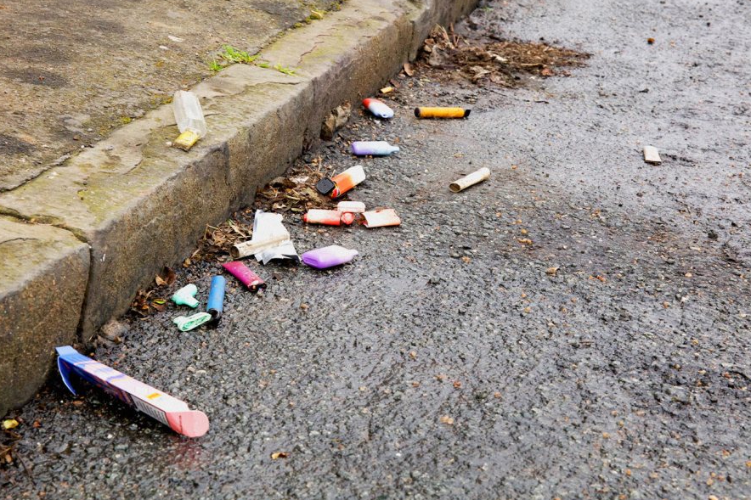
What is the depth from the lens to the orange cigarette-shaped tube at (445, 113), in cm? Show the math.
Opposite edges: (413, 112), (470, 112)
Actual size across the line of sight ≈ 27.9 cm
Size in the image = 470 − 413 = 57 px
Focal length ≈ 790 px
Depth = focal length × actual size / size in the image = 790 × 27.9 / 57 = 386.7 cm
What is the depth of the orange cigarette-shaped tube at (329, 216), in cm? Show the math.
Opposite edges: (303, 215), (354, 220)
Actual size across the line of sight ≈ 19.0 cm
Size in the image = √((354 − 303)² + (220 − 215)²) = 51 px
Depth = focal length × actual size / size in the image = 790 × 19.0 / 51 = 294.3 cm
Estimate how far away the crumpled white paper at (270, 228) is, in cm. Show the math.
Opposite edges: (265, 212), (265, 264)
Actual size across the line of sight ≈ 18.6 cm
Size in the image = 264 − 212 = 52 px
Depth = focal length × actual size / size in the image = 790 × 18.6 / 52 = 282.6 cm
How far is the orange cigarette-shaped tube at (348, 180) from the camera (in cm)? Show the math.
Opposite edges: (330, 194), (366, 175)
Actual size across the line of sight ≈ 16.5 cm
Size in the image = √((366 − 330)² + (194 − 175)²) = 41 px
Depth = focal length × actual size / size in the image = 790 × 16.5 / 41 = 317.9 cm
